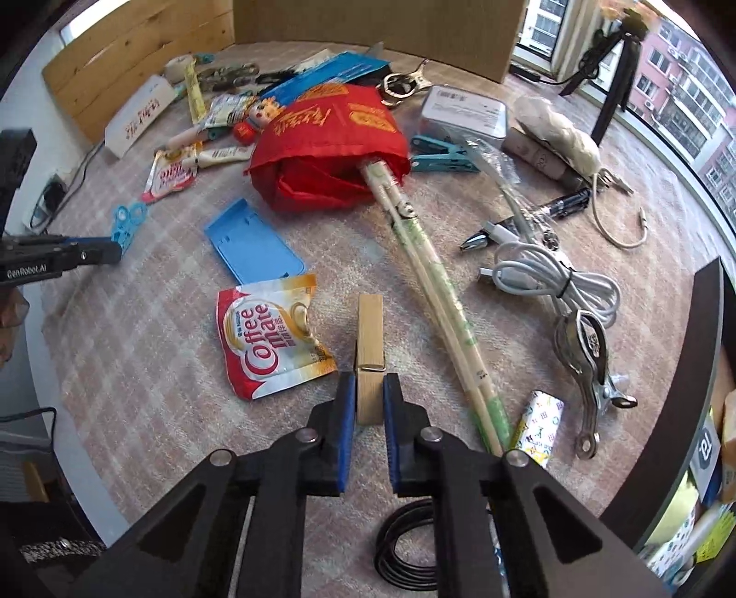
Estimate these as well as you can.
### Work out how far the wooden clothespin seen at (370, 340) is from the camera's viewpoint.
118 mm

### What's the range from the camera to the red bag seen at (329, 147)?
142 mm

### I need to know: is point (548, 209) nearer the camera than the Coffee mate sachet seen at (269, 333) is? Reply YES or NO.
NO

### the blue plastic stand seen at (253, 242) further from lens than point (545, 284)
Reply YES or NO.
YES

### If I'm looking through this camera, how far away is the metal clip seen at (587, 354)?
110 mm

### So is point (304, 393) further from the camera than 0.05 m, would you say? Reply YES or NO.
YES

